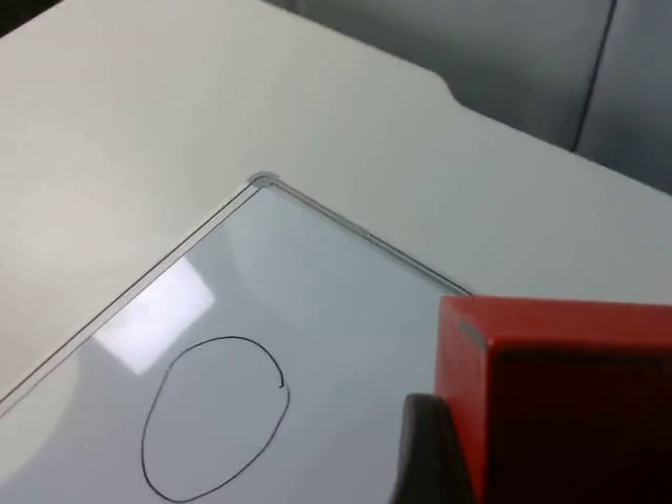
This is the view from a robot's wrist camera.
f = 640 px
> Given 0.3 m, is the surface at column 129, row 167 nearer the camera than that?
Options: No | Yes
No
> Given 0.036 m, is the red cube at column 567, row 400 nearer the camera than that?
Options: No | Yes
No
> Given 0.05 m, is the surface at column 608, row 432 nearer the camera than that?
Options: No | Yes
No
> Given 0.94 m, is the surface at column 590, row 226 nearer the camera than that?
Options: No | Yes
Yes
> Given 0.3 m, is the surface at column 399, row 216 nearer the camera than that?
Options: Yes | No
No
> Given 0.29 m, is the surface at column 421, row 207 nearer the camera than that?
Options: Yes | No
No
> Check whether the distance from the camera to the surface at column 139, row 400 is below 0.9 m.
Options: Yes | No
Yes
